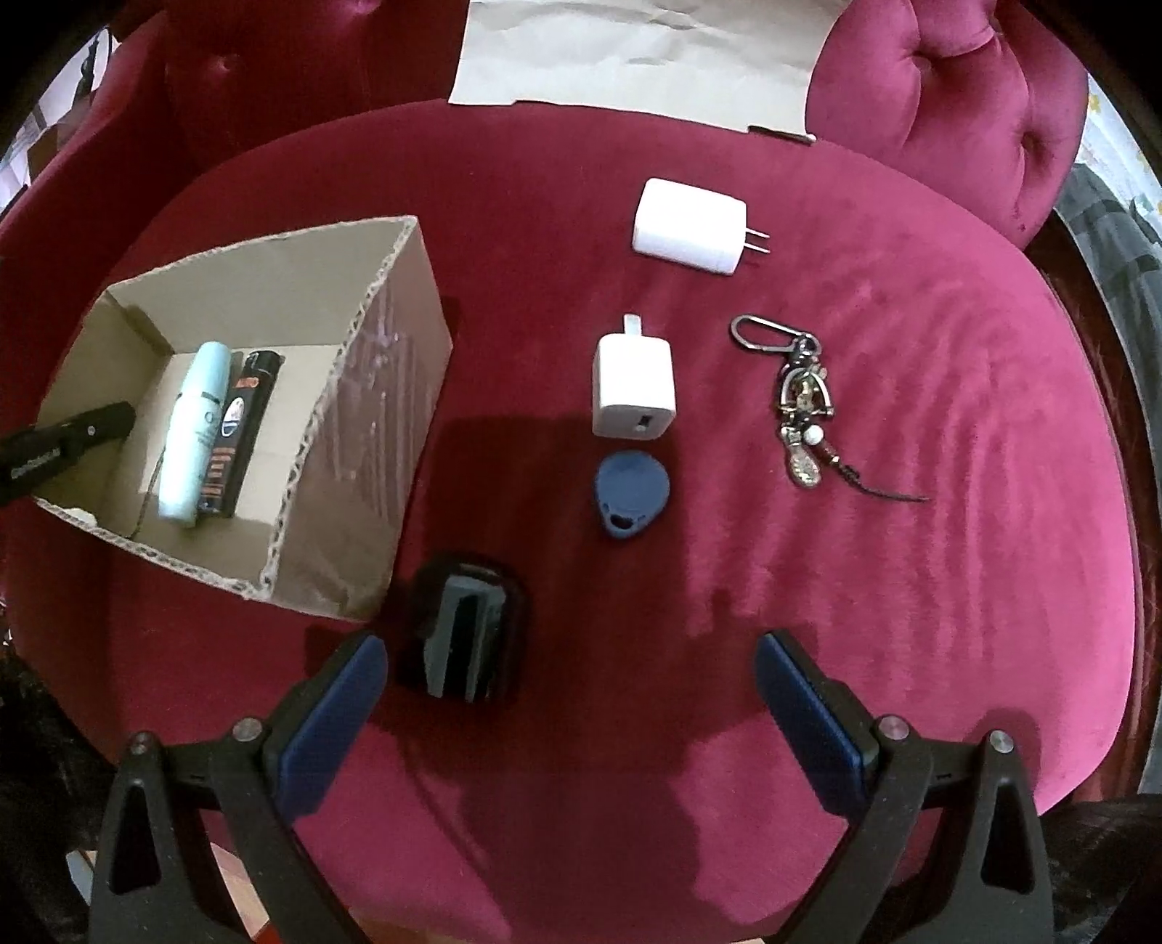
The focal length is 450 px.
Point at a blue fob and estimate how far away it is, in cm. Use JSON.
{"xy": [630, 489], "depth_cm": 15.7}
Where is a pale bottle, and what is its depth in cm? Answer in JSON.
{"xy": [193, 435], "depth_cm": 13.7}
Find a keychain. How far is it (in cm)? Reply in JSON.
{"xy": [803, 406], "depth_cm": 16.9}
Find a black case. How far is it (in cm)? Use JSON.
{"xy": [465, 632], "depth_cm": 11.7}
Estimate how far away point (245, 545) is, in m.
0.143
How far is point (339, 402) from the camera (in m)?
0.093
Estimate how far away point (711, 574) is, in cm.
15.3
